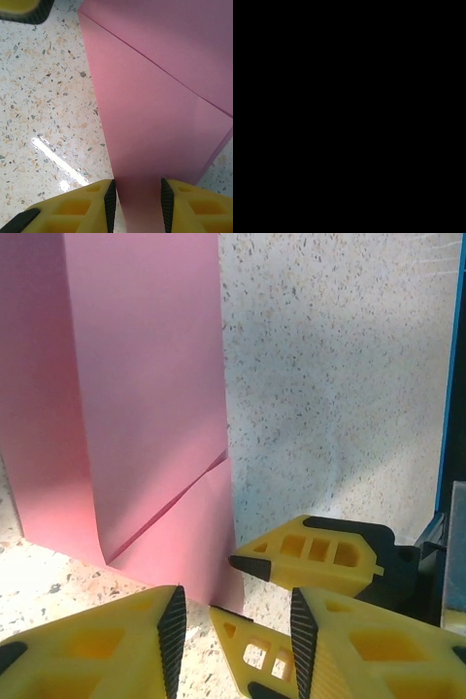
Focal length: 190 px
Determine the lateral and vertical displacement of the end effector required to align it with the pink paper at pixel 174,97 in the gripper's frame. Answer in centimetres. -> right by 1.9 centimeters, then up by 3.7 centimeters
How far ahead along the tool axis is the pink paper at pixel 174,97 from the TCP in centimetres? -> 3.0 centimeters
